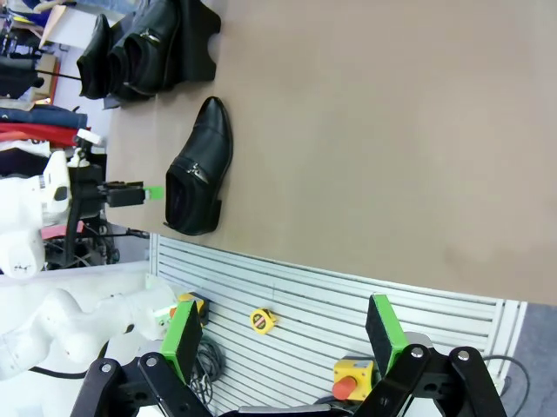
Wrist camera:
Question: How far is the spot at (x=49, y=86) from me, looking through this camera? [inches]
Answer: 181.3 in

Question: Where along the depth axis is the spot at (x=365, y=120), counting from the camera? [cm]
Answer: 43.9 cm

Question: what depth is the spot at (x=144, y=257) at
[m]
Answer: 2.587 m

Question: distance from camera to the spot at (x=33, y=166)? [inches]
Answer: 51.2 in

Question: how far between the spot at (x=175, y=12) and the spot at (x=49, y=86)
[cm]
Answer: 624.8 cm

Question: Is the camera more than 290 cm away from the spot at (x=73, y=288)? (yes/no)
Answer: No

